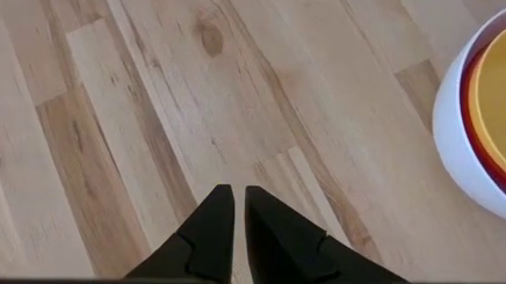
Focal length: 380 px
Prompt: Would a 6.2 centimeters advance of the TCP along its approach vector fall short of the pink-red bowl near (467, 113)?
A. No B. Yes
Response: B

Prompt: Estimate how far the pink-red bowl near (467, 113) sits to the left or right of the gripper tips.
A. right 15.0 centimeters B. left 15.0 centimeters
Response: A

